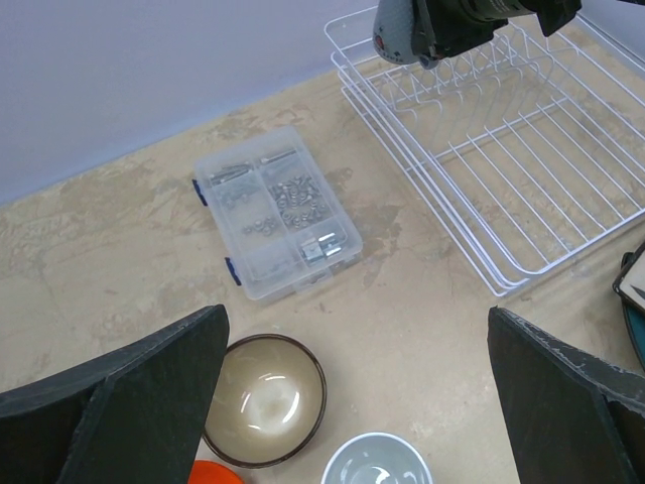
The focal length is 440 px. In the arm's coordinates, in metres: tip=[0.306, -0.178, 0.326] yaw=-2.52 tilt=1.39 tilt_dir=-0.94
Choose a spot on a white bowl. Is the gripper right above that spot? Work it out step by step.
White bowl: at (376, 459)
Going straight down, the gripper lands at: (369, 442)
Gap right in the image ≈ 0.007 m
Gap up in the image ≈ -0.021 m
Image right, in the arm's axes = (cos(yaw), sin(yaw)) = (cos(-2.52), sin(-2.52)) = (-0.813, -0.582)
Image up, in the arm's axes = (-sin(yaw), cos(yaw)) = (0.582, -0.813)
Move = gap right · image right + gap up · image up = 0.007 · (-0.813, -0.582) + (-0.021) · (0.582, -0.813) = (-0.018, 0.013) m
Target = tip + move = (0.306, -0.178) + (-0.018, 0.013) = (0.288, -0.165) m
Distance to move = √((-0.018)² + 0.013²) = 0.022 m
Lined up (within 0.02 m)? 0.022 ≥ 0.02, so no
